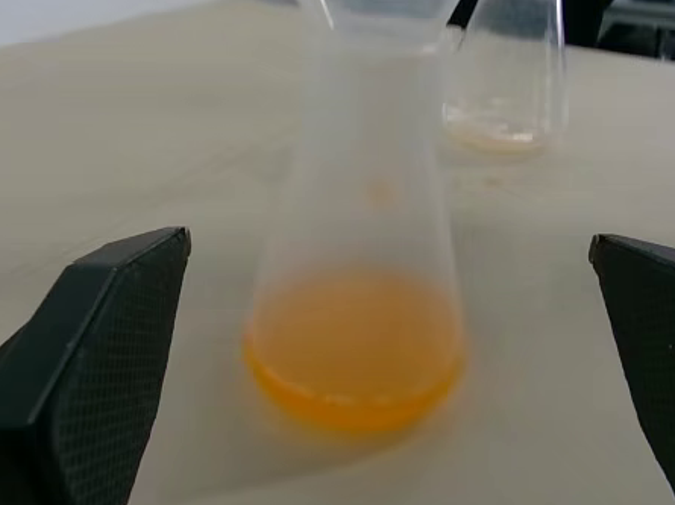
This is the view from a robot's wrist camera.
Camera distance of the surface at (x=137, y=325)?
3.1 inches

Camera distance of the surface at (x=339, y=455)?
7.8 inches

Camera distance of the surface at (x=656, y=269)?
3.4 inches

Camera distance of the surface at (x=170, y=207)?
13.9 inches

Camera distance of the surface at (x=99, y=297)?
2.7 inches

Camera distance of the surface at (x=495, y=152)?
16.0 inches

